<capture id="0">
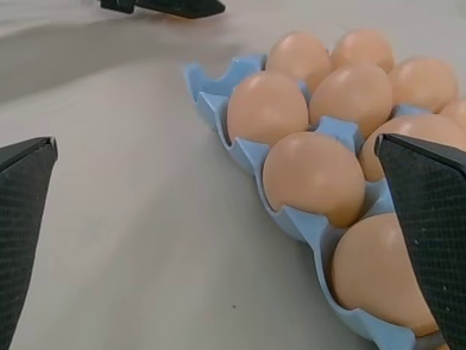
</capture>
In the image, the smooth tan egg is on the right.
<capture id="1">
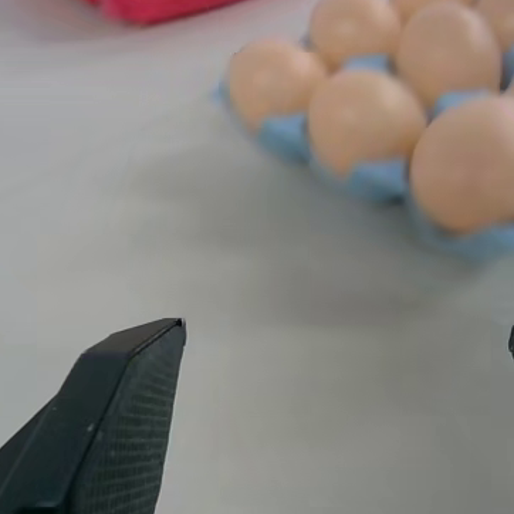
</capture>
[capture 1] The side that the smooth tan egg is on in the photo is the right.
